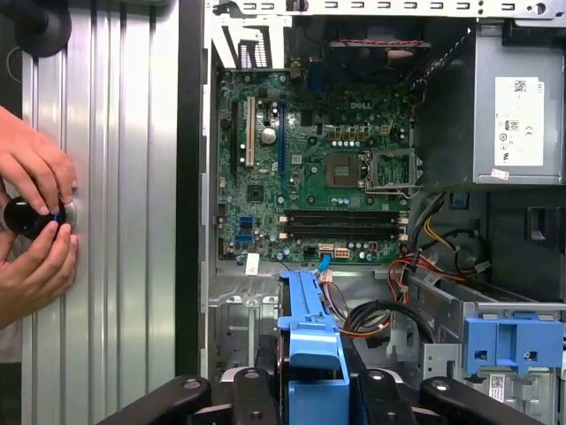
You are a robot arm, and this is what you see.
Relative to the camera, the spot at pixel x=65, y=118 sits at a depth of 468 mm.
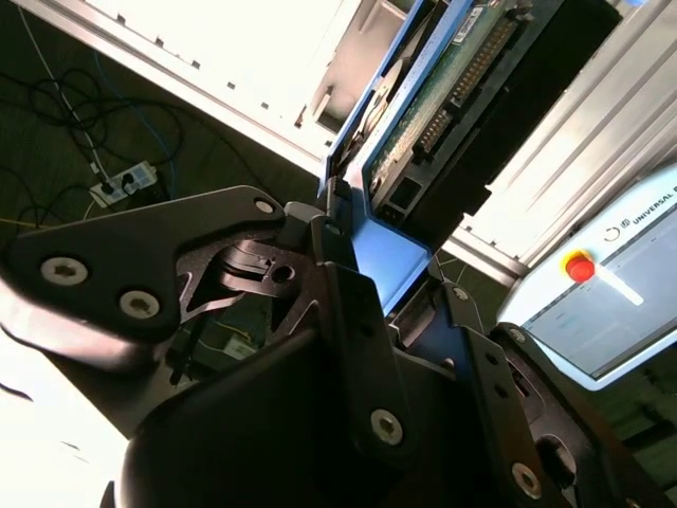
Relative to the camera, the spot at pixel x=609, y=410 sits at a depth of 1887 mm.
